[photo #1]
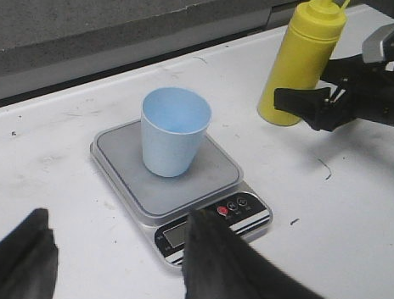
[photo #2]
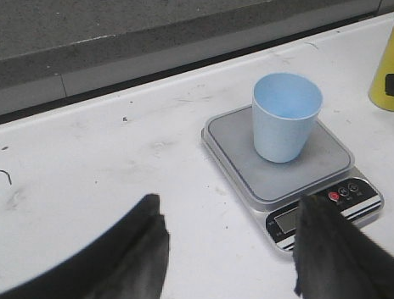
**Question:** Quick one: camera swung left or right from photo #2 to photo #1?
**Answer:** right

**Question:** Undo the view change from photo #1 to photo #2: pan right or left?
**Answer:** right

